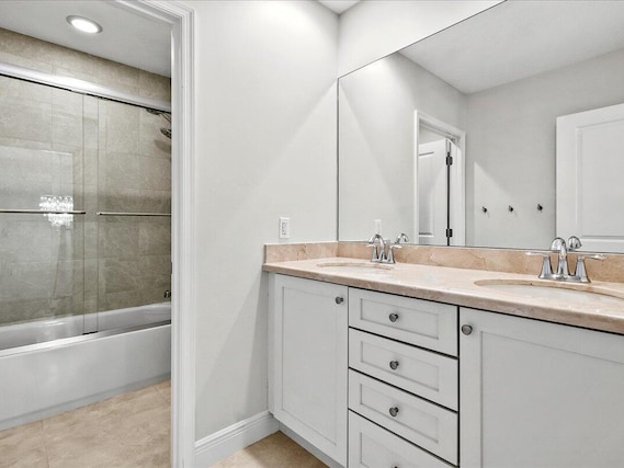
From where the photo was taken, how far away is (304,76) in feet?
6.33

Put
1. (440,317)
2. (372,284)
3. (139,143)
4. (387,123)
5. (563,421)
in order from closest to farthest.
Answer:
(563,421), (440,317), (372,284), (387,123), (139,143)

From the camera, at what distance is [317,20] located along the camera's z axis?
200 centimetres

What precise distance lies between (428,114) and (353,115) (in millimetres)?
490

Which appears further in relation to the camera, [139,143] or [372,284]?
[139,143]

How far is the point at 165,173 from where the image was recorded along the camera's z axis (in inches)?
118

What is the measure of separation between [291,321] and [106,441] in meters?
1.08

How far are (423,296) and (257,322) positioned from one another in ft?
3.11

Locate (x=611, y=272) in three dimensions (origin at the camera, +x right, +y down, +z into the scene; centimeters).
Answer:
(105, 13, 116)

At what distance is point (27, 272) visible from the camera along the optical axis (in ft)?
7.87

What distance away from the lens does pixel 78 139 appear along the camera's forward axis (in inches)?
102

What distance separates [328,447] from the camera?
1.38m

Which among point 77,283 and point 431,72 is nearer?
point 431,72

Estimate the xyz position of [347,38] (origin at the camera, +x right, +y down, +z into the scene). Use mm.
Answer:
(217, -1192, 2069)

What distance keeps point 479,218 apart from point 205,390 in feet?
4.78

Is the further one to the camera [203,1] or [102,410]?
[102,410]

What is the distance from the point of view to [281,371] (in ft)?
5.42

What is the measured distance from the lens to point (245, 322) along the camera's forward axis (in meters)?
1.67

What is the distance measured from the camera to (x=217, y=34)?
1559mm

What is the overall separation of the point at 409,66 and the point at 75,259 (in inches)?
104

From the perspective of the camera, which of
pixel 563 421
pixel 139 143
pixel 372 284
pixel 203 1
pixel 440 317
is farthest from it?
pixel 139 143

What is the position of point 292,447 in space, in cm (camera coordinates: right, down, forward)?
(-9, 102, 163)

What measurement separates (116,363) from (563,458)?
7.32 feet
